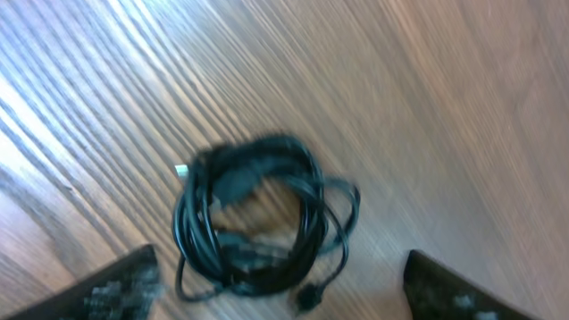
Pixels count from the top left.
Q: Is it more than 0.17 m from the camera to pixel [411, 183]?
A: yes
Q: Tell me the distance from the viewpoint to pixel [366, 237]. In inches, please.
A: 8.5 in
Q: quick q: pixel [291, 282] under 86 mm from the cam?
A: no
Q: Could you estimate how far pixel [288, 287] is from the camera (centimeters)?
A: 18.4 cm
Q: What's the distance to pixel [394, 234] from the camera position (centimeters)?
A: 22.0 cm
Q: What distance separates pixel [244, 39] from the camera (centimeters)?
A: 17.2 cm
